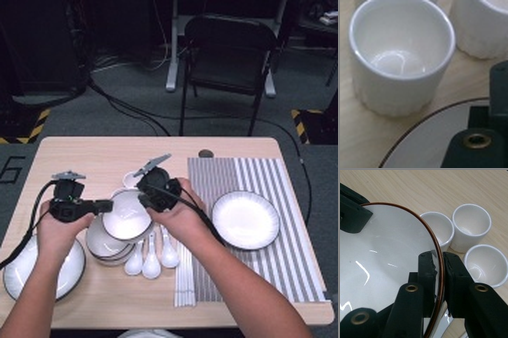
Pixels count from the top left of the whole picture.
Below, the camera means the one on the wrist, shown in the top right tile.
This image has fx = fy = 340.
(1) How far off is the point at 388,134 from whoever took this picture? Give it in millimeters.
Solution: Maybe 250 millimeters.
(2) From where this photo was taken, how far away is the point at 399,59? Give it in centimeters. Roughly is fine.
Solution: Looks like 27 centimeters.
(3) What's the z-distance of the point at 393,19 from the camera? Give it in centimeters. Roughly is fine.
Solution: Roughly 23 centimeters.
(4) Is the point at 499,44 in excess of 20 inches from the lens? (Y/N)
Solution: N
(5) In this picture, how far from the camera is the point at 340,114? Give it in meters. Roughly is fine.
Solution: Roughly 0.25 meters from the viewpoint.
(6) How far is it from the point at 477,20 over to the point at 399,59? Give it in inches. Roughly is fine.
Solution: Estimated: 3 inches.
